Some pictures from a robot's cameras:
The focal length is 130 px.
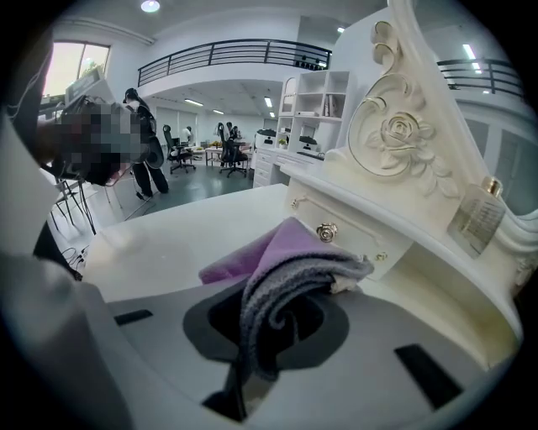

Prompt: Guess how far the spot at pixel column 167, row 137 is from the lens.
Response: 223.5 centimetres.

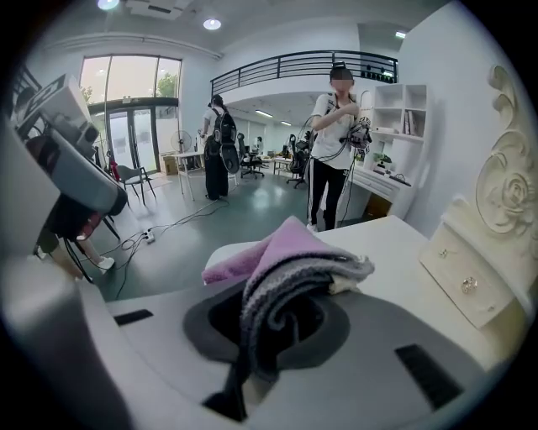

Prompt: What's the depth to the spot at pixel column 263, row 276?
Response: 6.8 centimetres.

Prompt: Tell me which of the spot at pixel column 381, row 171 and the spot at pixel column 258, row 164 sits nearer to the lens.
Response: The spot at pixel column 381, row 171.

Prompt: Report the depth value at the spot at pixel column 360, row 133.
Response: 68.4 centimetres.

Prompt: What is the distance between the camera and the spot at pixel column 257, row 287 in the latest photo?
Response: 6.6 centimetres.

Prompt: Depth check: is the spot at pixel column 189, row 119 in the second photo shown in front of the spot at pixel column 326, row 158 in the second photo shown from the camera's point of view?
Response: No.

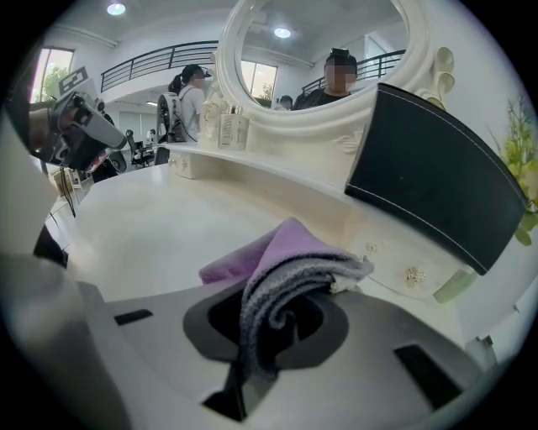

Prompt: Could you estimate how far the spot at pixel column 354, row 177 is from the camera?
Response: 9.0 centimetres.

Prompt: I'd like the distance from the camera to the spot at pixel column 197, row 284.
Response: 10.7 centimetres.

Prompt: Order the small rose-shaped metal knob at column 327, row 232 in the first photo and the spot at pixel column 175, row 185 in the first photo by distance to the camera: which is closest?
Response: The small rose-shaped metal knob at column 327, row 232 in the first photo.

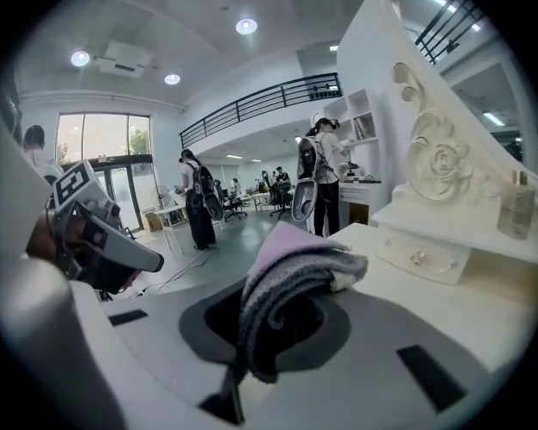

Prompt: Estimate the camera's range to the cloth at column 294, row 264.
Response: 7.0 centimetres.

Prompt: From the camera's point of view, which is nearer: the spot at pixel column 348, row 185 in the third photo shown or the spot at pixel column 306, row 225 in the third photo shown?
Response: The spot at pixel column 348, row 185 in the third photo shown.

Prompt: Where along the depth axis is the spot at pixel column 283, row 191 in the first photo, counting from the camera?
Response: 33.3 centimetres.

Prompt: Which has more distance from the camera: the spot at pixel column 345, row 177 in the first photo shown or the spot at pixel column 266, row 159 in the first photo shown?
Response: The spot at pixel column 266, row 159 in the first photo shown.

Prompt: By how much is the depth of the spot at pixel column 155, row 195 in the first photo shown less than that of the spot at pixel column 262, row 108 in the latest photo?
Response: 143.9 centimetres.

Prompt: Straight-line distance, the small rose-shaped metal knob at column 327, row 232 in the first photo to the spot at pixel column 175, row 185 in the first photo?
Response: 264.2 centimetres.

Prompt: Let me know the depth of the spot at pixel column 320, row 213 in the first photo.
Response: 14.6 centimetres.

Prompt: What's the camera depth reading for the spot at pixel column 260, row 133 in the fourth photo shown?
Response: 344.5 centimetres.

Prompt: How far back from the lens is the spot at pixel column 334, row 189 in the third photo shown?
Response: 12.3 centimetres.

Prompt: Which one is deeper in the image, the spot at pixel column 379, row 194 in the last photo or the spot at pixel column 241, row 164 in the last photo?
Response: The spot at pixel column 241, row 164 in the last photo.

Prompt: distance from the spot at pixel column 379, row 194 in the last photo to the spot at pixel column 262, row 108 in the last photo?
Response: 367.6 centimetres.

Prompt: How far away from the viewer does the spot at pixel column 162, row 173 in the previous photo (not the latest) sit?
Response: 34.6 centimetres.

